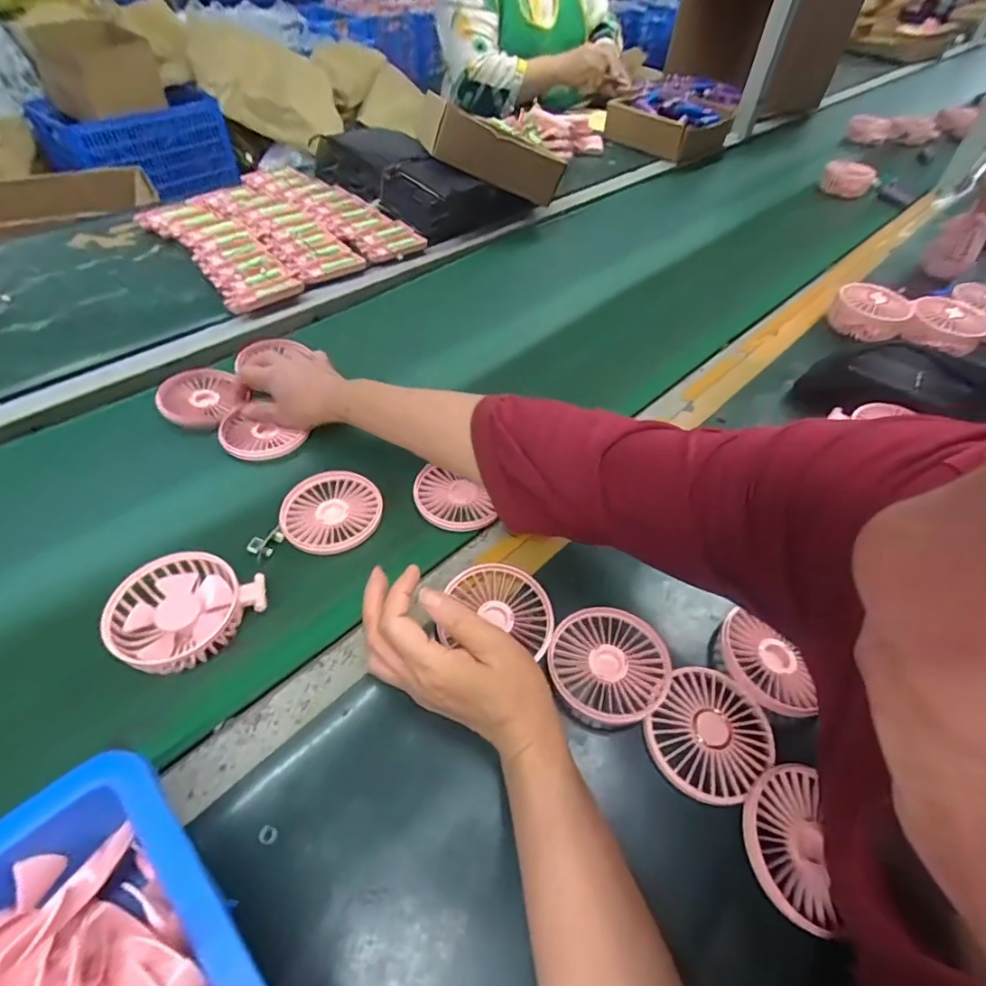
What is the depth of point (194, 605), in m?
0.38
